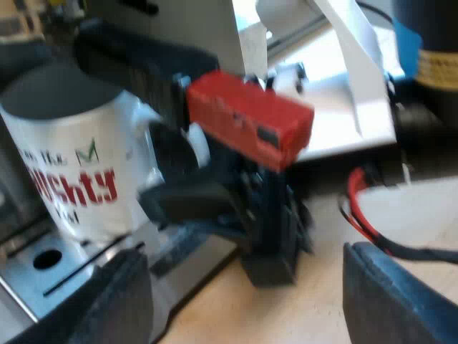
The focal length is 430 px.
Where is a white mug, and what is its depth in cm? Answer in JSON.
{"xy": [79, 128], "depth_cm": 24.0}
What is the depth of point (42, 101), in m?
0.25
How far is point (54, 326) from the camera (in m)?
0.08
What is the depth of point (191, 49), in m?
0.18
